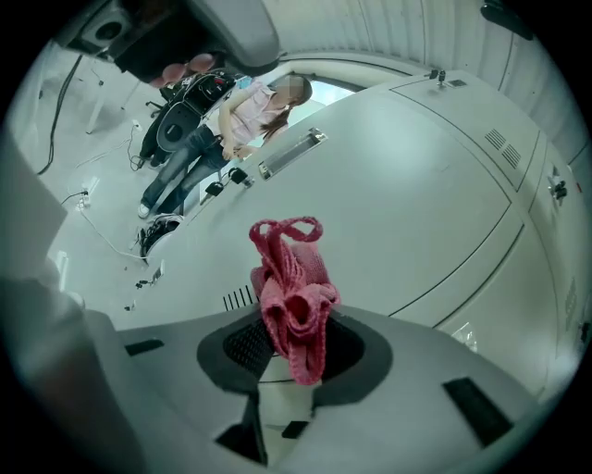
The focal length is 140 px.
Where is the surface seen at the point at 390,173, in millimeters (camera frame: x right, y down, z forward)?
(100, -64, 123)

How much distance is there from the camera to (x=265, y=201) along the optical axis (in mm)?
177

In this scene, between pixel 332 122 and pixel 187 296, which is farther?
pixel 187 296

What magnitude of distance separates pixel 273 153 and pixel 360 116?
14.5 centimetres

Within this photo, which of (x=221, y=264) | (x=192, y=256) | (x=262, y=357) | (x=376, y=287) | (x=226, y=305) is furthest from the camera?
(x=192, y=256)

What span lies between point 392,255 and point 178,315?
1.157ft

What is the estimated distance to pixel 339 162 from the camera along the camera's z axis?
15.1 cm

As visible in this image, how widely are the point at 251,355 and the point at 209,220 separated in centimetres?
21.8

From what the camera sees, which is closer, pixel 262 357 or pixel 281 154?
pixel 262 357

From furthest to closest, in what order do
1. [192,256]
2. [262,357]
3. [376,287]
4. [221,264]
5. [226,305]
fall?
[192,256] > [221,264] > [226,305] > [376,287] > [262,357]

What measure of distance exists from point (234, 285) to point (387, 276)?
6.55 inches

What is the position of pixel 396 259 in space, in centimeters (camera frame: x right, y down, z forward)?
(8.6, 2.2, 10.3)

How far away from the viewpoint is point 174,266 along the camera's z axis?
242 mm

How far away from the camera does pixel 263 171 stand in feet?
0.641

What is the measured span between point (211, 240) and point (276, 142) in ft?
0.632

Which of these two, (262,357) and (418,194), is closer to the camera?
(262,357)

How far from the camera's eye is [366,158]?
138 mm

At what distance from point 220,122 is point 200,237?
2.739 ft

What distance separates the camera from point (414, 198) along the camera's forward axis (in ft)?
0.354

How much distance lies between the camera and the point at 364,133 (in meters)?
0.148

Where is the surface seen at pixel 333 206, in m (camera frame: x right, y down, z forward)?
(0.039, -0.028, 0.139)

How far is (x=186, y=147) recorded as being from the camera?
2.254 ft

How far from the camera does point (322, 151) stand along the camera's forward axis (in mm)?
164
